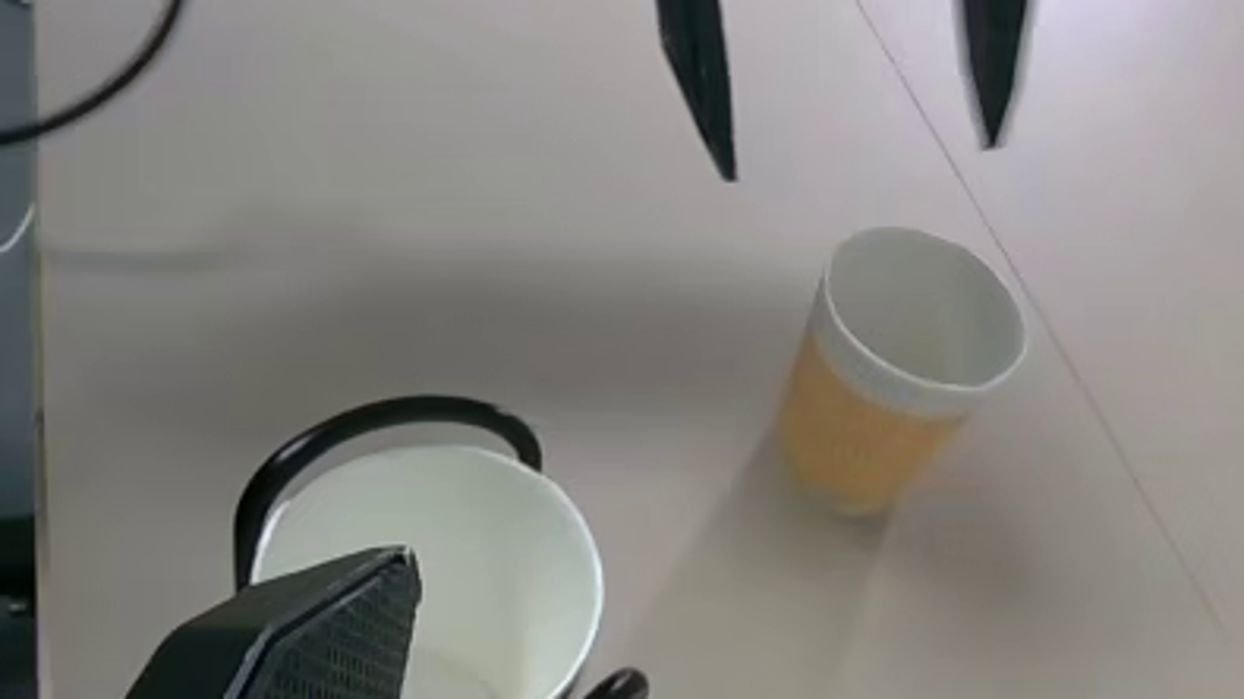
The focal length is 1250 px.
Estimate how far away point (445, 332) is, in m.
0.45
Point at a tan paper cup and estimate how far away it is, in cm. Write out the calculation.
Position in the image: (914, 332)
Edges: (788, 461), (975, 256)
Apparent size = √((975 − 788)² + (461 − 256)²) = 277 px
True size ≈ 9.7 cm
Depth = focal length × true size / apparent size = 1250 × 9.7 / 277 = 43.8 cm
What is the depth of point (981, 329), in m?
0.42
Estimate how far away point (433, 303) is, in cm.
45.5
